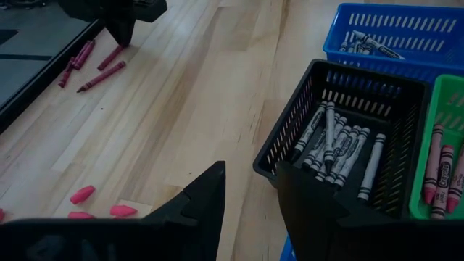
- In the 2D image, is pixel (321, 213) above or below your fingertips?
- below
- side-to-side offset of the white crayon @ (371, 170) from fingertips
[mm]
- right by 121 mm
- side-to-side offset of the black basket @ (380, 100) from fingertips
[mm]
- right by 148 mm
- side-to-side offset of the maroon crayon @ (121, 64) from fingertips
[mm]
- left by 208 mm
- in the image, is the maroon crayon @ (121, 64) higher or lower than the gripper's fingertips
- higher
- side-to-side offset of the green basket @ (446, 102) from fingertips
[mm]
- right by 197 mm
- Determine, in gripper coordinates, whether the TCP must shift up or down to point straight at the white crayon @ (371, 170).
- down
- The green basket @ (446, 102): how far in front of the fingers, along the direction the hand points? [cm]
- ~12.6 cm
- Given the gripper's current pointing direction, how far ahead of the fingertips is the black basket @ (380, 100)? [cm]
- ~15.1 cm
